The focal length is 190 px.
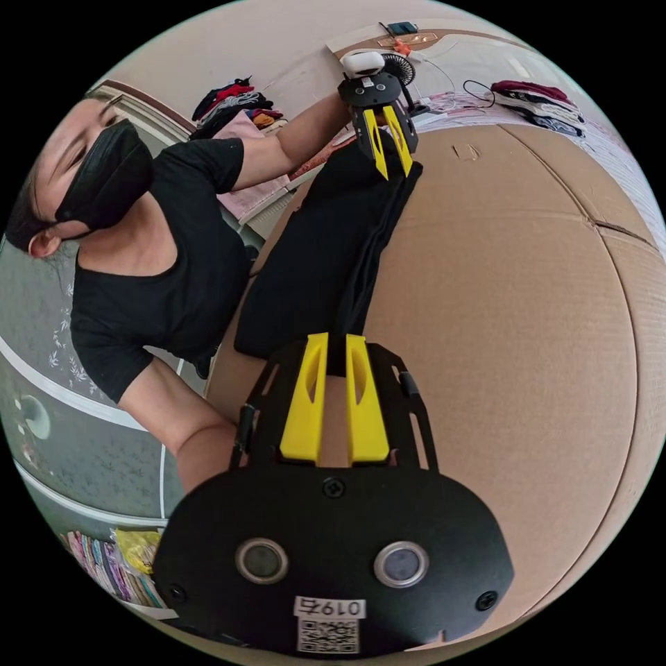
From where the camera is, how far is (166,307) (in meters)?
0.60

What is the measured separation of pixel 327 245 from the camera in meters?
0.60

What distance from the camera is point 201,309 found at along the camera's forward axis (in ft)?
2.43

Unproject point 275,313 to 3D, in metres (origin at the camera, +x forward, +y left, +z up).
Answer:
(0.612, 0.172, 0.088)

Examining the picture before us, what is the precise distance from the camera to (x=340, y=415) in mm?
411

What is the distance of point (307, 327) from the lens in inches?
20.58

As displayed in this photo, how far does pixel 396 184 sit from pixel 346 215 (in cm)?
22.1

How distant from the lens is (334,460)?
0.38 meters

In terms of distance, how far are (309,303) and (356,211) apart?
374 mm

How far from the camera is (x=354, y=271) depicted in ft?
1.49

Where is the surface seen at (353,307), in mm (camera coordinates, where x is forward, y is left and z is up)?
(443, -56, 77)

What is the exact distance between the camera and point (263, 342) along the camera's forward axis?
23.72 inches

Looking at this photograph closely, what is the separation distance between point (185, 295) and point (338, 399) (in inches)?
28.62

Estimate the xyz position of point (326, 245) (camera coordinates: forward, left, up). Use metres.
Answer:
(0.602, 0.009, 0.317)

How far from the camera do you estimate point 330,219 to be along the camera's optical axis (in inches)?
25.27

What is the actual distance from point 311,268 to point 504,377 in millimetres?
581
